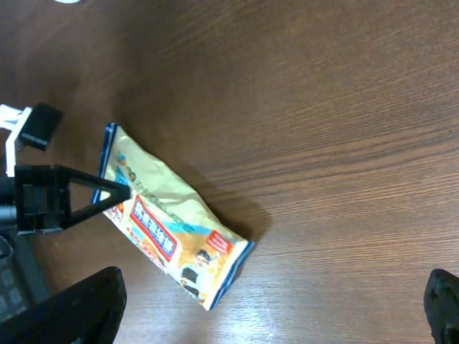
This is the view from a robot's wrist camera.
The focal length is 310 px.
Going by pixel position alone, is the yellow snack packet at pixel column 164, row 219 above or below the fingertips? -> Above.
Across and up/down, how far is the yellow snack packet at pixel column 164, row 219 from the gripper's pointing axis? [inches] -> Left by 5.3 inches, down by 5.5 inches.
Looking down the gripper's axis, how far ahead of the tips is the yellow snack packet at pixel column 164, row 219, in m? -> 0.247 metres.
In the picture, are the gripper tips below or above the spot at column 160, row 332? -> Above.
